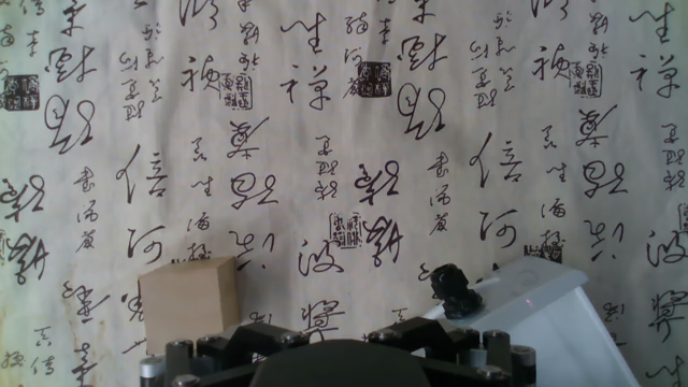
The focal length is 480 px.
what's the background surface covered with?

pale paper or cloth with black chinese calligraphy

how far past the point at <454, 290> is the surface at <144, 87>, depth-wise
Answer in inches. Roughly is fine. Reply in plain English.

My estimate is 3 inches.

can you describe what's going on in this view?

a dark gripper pokes in from the bottom edge, in front of a pale surface covered in black brush-style writing and seal stamps. a plain tan block sits to the left, and a white boxy object is on the right with a small lumpy black thing by its corner. nothing seems to be held in the gripper.

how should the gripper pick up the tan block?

squeeze it gently by opposite sides

